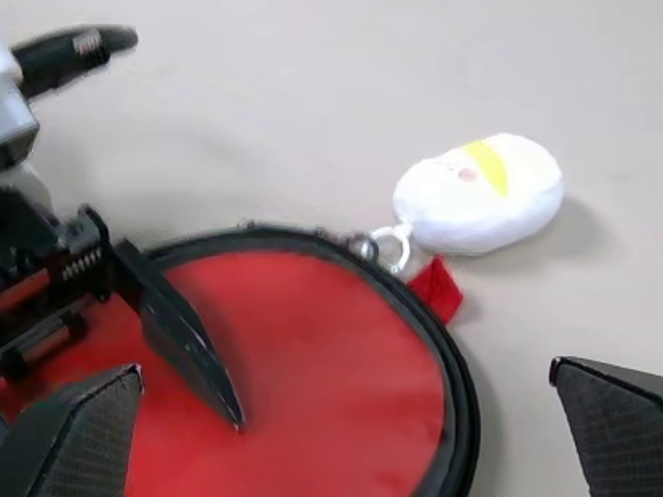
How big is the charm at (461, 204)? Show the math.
Actual size ≈ 6.5 cm
Edge pixels: (407, 223), (559, 170)
Apparent size = √((559 − 407)² + (223 − 170)²) = 161 px
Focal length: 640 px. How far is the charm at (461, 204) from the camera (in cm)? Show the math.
Distance = focal length × actual size / apparent size = 640 × 6.5 / 161 = 25.8 cm
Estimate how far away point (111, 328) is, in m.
0.24
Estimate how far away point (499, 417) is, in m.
0.23
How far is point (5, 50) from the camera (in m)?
0.15
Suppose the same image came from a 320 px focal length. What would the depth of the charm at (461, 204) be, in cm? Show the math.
Distance = focal length × actual size / apparent size = 320 × 6.5 / 161 = 12.9 cm
